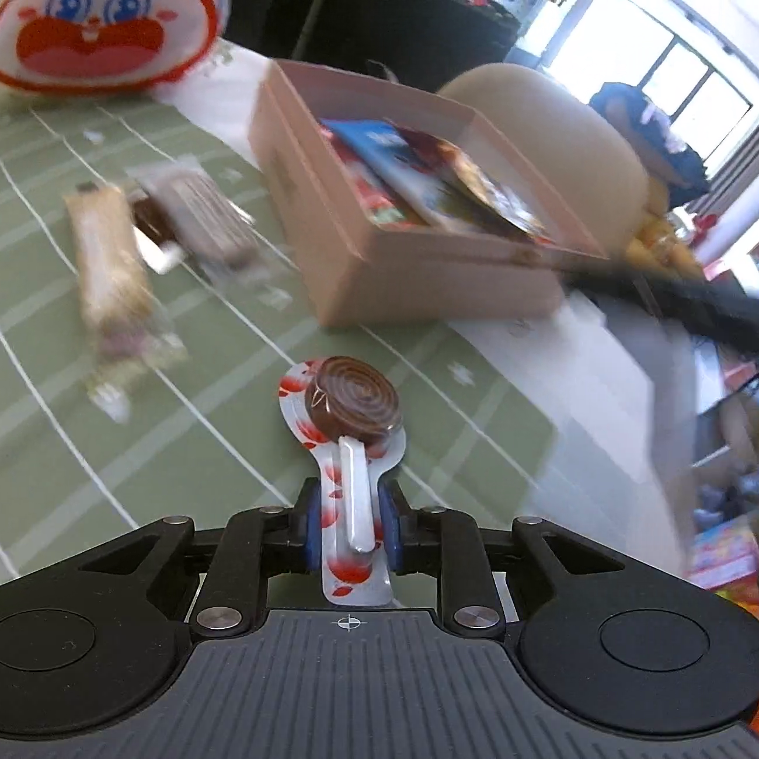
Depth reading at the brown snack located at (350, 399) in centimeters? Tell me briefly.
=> I'd say 15.7 centimetres.
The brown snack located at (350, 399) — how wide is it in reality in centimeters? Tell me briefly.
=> Probably around 3.5 centimetres.
